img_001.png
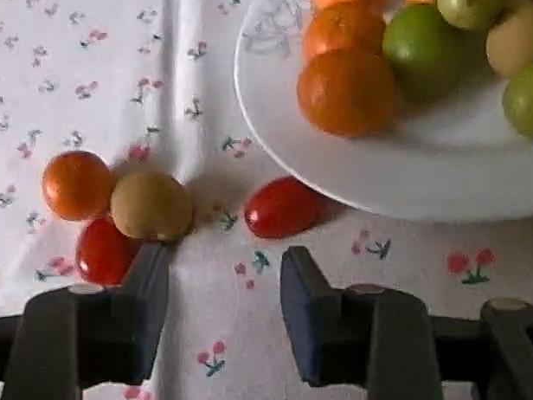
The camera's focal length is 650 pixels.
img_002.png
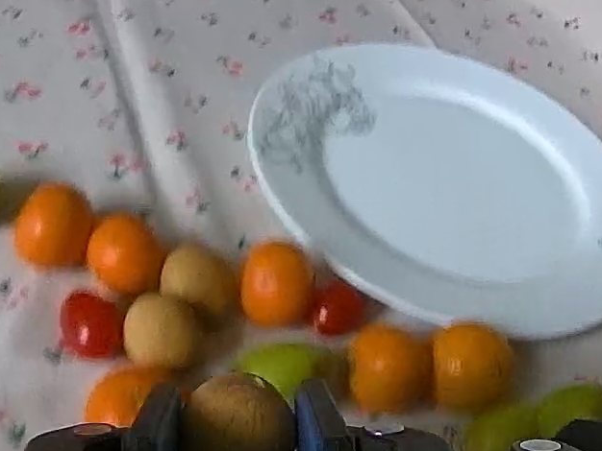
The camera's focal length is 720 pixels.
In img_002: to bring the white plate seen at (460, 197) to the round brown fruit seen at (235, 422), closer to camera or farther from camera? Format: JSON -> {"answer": "closer"}
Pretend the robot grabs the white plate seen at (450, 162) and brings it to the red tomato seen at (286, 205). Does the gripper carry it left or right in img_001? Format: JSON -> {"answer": "left"}
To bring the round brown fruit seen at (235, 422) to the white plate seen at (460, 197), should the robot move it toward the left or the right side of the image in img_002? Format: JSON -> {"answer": "right"}
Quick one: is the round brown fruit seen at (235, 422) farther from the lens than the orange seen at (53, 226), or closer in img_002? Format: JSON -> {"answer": "closer"}
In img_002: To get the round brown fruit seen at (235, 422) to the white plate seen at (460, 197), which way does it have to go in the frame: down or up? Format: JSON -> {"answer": "up"}
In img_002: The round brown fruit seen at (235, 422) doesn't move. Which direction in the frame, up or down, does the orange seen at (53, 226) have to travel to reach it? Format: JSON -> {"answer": "down"}
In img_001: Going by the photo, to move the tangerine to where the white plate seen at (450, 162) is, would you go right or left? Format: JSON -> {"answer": "right"}
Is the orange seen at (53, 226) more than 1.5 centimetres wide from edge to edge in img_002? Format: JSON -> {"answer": true}
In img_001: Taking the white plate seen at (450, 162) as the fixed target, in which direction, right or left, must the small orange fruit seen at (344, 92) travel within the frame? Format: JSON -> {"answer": "right"}
